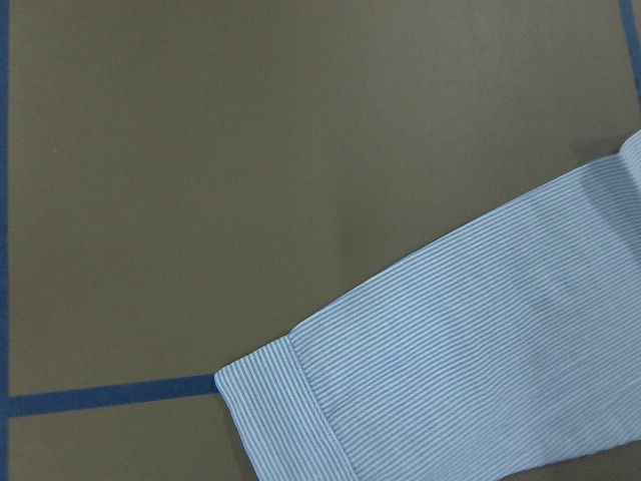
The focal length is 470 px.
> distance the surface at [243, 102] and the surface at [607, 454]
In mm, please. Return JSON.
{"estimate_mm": 297}
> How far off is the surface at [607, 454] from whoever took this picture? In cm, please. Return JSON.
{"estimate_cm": 27.5}
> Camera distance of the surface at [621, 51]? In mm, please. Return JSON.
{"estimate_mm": 319}
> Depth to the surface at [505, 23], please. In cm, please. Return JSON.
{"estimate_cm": 30.6}
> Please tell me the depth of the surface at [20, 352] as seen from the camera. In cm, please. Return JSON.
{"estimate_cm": 22.8}
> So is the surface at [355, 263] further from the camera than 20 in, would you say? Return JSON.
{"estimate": false}
